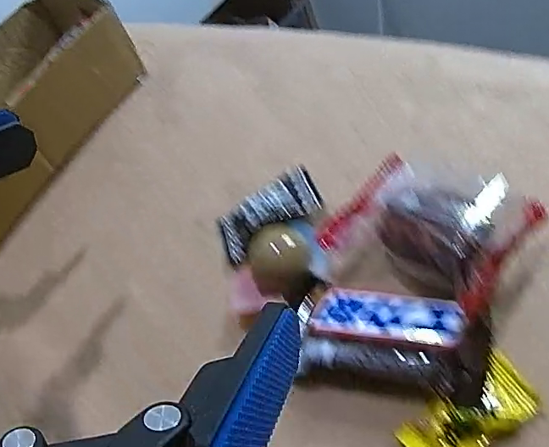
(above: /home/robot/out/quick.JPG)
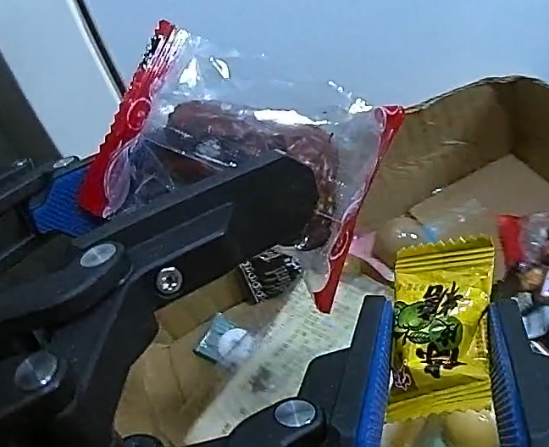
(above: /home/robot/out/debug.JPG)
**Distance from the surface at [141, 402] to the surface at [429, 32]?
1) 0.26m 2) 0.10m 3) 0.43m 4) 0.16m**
1

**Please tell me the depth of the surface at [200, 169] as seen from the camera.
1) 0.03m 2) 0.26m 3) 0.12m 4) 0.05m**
3

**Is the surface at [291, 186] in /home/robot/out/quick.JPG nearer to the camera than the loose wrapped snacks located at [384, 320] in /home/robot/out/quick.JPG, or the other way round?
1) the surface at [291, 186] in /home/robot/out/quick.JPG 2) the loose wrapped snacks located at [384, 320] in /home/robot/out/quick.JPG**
2

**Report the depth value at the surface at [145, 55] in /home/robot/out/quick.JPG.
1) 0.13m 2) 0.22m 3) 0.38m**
3

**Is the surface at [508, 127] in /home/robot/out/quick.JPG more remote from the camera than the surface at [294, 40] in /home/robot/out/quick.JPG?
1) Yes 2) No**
2

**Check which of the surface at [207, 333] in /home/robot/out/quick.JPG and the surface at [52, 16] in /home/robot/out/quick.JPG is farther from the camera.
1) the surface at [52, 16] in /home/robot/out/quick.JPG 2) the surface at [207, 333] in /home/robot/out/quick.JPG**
1

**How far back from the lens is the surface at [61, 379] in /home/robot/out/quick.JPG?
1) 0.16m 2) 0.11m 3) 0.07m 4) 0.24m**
4

